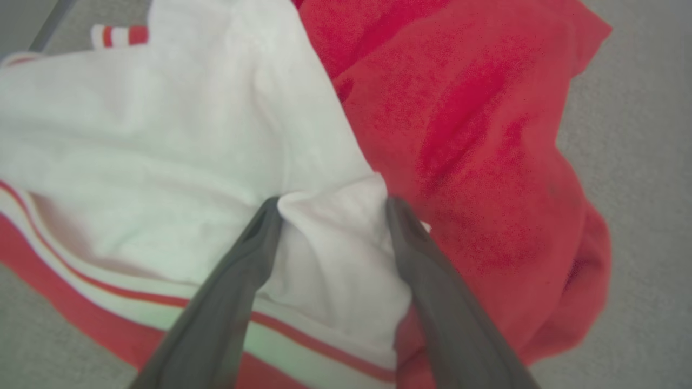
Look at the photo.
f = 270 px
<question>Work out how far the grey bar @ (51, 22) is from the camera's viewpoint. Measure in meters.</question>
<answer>It's roughly 0.123 meters from the lens.</answer>
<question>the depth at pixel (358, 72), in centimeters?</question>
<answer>Estimated at 12.4 centimeters.</answer>
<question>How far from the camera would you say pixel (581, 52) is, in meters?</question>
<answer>0.135 meters, roughly.</answer>
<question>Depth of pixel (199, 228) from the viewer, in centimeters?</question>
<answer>Its depth is about 10.3 centimeters.</answer>
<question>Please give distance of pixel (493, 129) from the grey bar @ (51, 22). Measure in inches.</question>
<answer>About 8.6 inches, straight-line.</answer>
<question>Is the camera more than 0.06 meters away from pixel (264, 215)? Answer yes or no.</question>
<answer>Yes.</answer>
